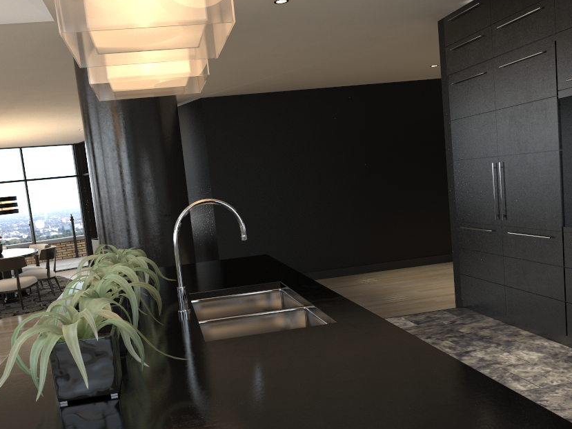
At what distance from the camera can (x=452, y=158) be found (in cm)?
539

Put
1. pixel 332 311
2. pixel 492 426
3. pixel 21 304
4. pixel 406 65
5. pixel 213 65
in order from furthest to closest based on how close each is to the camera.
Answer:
pixel 21 304, pixel 406 65, pixel 213 65, pixel 332 311, pixel 492 426

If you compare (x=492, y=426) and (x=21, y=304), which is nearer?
(x=492, y=426)

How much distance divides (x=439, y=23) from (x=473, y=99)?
88 centimetres

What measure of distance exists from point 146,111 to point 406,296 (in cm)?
394

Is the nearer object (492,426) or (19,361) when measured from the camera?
(492,426)

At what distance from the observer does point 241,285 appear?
278cm

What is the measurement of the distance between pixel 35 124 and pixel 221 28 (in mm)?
8026

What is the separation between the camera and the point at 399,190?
30.0ft

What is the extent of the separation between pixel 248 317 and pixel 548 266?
2739mm

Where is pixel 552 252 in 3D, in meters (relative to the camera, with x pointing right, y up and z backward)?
(1.79, -0.26, -4.18)

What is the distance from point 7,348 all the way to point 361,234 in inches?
199

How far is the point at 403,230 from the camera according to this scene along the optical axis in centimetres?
919

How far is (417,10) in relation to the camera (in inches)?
197

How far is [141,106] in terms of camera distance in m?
4.63

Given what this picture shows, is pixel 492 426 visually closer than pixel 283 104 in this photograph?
Yes

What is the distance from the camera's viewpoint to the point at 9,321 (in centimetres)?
796

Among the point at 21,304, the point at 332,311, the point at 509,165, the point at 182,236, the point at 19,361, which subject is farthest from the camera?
the point at 21,304

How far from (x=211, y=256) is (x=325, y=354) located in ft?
24.0

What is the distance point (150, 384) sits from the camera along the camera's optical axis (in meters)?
1.46

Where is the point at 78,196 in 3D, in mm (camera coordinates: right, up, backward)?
(-4605, 406, -13388)

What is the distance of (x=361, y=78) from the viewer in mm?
8427

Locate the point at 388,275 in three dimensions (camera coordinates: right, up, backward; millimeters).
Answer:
(1461, -873, -8702)
